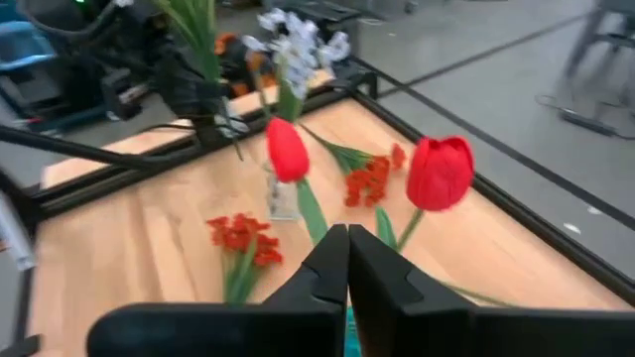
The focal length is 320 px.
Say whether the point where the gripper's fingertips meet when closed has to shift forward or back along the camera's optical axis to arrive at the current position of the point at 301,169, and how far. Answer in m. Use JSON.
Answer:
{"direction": "forward", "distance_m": 0.112}

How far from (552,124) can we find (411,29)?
1.835 metres

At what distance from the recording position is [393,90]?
2501mm

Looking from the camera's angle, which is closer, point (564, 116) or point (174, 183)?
point (174, 183)

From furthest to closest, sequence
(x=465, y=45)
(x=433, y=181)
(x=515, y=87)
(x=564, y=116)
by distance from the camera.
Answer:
(x=465, y=45)
(x=515, y=87)
(x=564, y=116)
(x=433, y=181)

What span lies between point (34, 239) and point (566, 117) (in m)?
2.640

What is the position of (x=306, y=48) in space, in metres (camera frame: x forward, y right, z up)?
(0.407, -0.017, 0.169)

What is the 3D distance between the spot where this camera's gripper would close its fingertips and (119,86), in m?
0.369

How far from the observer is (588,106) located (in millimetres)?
2124

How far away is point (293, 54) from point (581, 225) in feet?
5.653

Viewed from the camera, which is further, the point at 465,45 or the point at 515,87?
the point at 465,45

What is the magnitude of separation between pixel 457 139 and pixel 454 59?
301.0 cm

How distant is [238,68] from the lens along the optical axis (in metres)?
1.779

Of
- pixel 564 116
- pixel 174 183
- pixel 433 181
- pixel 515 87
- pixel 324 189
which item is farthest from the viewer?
pixel 515 87

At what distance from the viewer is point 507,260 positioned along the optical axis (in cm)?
47.2

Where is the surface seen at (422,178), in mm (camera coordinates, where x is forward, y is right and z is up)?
(175, 56, 1)

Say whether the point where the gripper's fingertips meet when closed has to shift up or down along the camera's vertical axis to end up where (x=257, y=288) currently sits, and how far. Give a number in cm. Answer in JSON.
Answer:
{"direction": "down", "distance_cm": 14.1}

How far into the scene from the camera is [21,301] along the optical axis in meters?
0.498

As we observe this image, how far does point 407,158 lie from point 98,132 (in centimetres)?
252.0

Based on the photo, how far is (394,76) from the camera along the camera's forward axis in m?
2.653

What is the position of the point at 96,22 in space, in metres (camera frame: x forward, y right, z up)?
(0.377, -0.264, 0.188)

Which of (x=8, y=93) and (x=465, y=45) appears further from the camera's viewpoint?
(x=465, y=45)

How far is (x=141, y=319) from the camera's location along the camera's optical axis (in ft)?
0.113

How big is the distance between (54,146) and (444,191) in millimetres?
657

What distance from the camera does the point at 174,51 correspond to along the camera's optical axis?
40.4 centimetres

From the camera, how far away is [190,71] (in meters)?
0.407

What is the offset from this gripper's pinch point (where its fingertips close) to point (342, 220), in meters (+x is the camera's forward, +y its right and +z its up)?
(0.444, 0.029, -0.050)
